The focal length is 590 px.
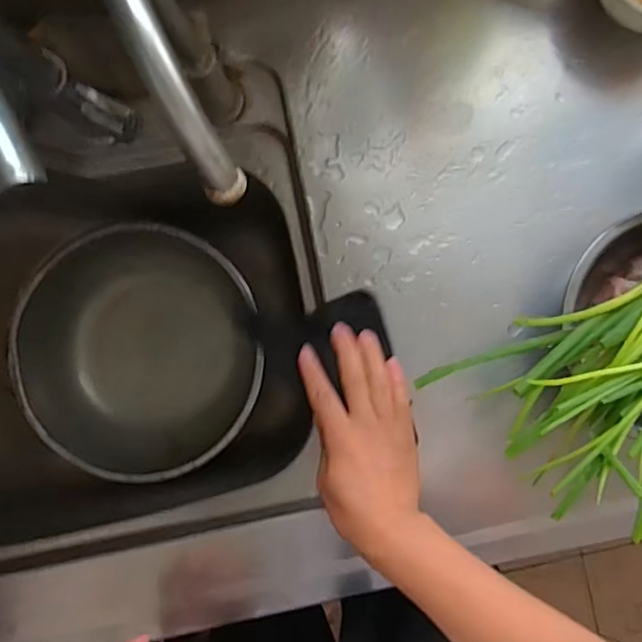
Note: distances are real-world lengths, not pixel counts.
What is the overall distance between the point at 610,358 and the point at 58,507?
653mm

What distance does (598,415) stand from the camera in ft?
1.37

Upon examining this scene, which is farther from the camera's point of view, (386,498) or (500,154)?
(500,154)

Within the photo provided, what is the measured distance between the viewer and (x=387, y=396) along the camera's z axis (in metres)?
0.47

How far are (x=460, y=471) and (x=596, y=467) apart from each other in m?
0.14

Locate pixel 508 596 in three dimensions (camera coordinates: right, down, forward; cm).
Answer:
(11.8, 17.4, 35.4)

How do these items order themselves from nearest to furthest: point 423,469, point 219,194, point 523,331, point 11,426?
point 219,194
point 523,331
point 423,469
point 11,426

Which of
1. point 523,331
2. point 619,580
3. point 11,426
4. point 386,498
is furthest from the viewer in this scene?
point 619,580

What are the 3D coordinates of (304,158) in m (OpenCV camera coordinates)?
(-0.012, -0.140, 0.516)

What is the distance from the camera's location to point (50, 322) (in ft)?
2.15

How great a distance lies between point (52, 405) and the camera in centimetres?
66.7

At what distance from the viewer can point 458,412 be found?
53.6 centimetres

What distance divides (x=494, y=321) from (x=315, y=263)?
16.4cm

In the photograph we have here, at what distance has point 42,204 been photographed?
0.67 meters

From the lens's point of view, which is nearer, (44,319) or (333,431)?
(333,431)

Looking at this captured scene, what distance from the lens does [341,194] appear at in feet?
1.68

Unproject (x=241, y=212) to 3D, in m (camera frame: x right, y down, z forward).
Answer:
(-0.086, -0.121, 0.680)

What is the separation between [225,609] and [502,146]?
0.49m

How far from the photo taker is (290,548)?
1.907ft

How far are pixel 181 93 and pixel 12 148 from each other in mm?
95

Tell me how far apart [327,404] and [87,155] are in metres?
0.30

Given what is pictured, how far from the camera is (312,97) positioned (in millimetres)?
519

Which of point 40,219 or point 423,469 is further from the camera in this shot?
point 40,219
